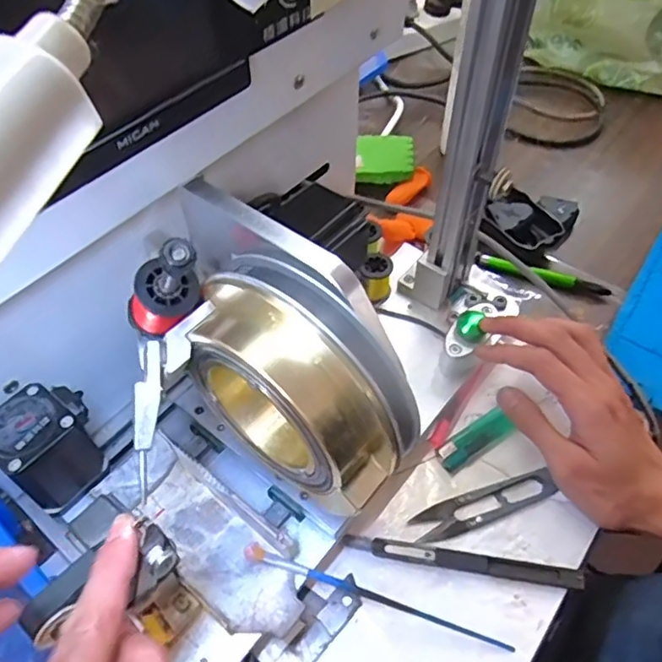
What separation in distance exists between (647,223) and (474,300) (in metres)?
0.22

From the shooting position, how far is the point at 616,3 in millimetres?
643

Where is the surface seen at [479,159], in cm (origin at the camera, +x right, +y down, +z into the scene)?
(9.4, -10.9, 36.8)

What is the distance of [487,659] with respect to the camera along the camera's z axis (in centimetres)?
33.2

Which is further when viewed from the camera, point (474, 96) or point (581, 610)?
point (581, 610)

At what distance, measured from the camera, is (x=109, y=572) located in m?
0.21

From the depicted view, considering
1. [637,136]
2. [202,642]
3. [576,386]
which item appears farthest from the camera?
[637,136]

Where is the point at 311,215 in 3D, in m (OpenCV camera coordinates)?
(-0.014, -0.081, 0.408)

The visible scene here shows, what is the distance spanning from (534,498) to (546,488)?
11 millimetres

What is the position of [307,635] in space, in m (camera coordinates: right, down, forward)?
(-0.014, 0.179, 0.342)

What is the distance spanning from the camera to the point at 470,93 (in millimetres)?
335

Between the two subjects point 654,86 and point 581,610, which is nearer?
point 581,610

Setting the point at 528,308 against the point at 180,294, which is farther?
the point at 528,308

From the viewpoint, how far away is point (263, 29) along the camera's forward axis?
28.1 centimetres

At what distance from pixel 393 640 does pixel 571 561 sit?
123 mm

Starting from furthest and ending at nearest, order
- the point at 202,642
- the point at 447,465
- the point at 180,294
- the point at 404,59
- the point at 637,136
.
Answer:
1. the point at 404,59
2. the point at 637,136
3. the point at 447,465
4. the point at 202,642
5. the point at 180,294

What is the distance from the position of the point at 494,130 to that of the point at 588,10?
0.44 m

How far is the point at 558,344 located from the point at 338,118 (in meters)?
0.23

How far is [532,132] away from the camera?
2.144 ft

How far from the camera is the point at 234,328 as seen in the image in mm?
258

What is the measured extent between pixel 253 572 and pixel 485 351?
0.674 feet

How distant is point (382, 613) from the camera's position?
0.35m

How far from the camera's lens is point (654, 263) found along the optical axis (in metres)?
0.51
